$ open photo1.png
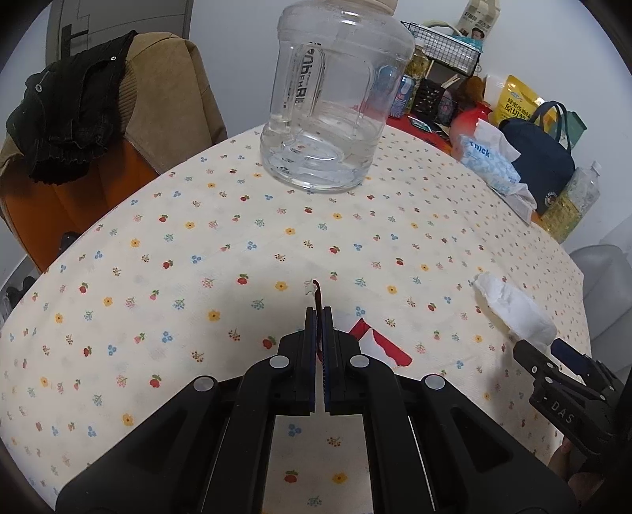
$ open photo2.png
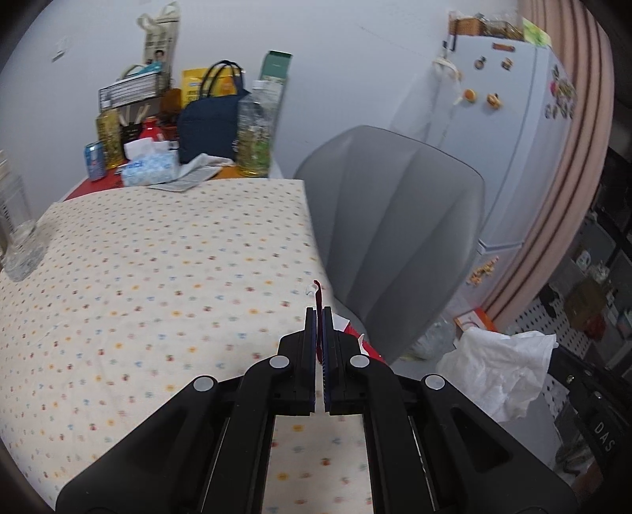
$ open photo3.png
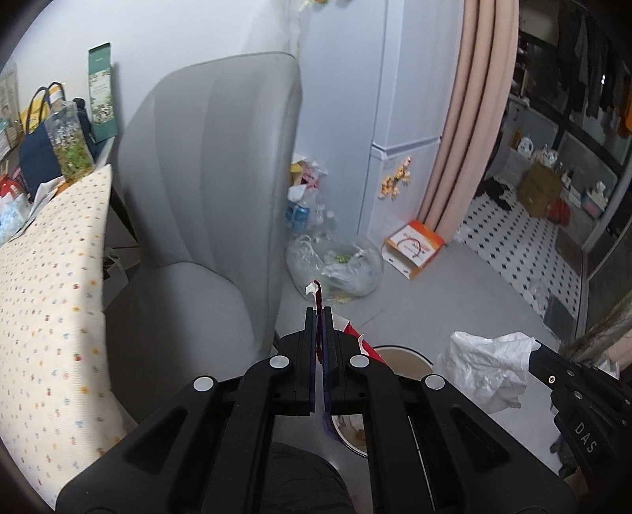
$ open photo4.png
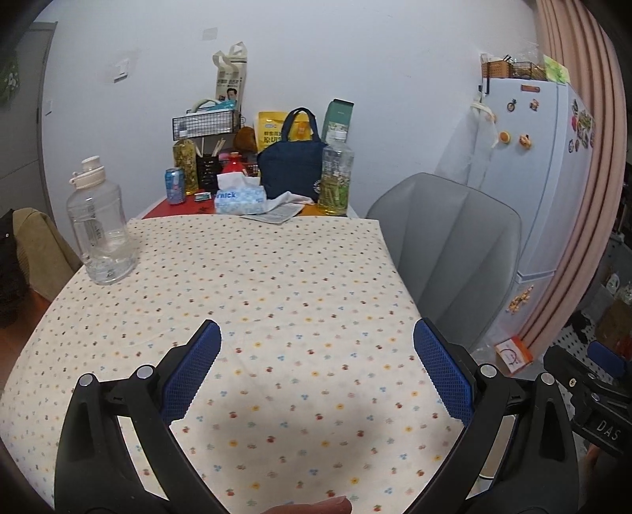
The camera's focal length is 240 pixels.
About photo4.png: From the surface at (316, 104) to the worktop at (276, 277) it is 81 cm.
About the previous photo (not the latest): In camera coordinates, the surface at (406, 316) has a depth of 95 cm.
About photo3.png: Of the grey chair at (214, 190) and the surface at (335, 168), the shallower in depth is the grey chair at (214, 190).
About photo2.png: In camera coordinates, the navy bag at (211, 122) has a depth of 51 cm.
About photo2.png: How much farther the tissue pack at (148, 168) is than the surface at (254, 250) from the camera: 9 cm.
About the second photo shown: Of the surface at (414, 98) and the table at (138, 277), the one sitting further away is the surface at (414, 98).
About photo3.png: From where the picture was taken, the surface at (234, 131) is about 32 cm away.
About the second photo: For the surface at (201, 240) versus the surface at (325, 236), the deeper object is the surface at (325, 236).
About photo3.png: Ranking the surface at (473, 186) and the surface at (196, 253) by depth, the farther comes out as the surface at (473, 186).
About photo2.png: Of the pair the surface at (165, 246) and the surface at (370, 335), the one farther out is the surface at (370, 335).
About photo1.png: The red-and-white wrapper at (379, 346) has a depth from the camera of 14 cm.
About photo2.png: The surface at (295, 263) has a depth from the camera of 33 cm.
